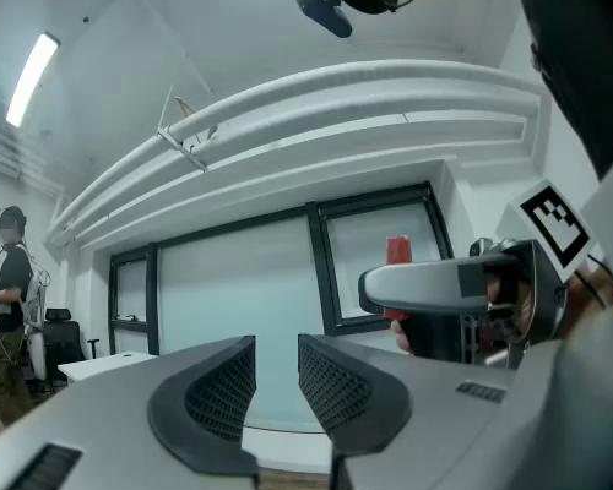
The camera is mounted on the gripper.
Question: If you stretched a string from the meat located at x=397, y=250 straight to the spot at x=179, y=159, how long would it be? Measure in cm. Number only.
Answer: 128.6

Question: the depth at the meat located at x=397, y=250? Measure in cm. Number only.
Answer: 13.4

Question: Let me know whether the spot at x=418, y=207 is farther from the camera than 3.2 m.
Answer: nope

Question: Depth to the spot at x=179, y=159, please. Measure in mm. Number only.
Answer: 937

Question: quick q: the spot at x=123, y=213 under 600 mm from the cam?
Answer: nope

